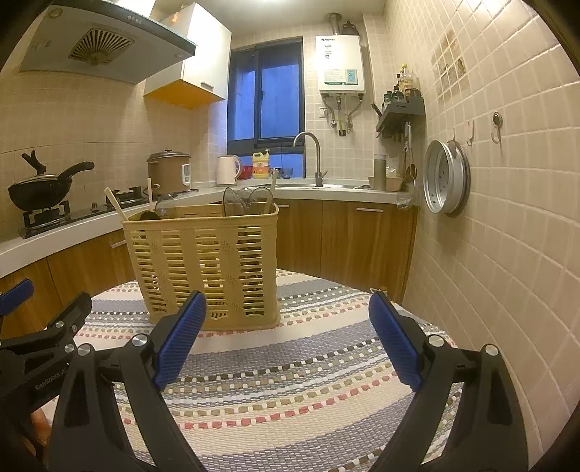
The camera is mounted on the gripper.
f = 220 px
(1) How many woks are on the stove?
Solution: There is one wok on the stove.
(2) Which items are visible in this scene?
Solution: A plastic basket, a striped table covering, a wok, a stove, a kettle, a faucet, cabinets, a window and wall-hung round metal items are visible.
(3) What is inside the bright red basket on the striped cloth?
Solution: The basket is tan, not red.
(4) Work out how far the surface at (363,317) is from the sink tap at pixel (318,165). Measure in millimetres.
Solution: 1353 mm
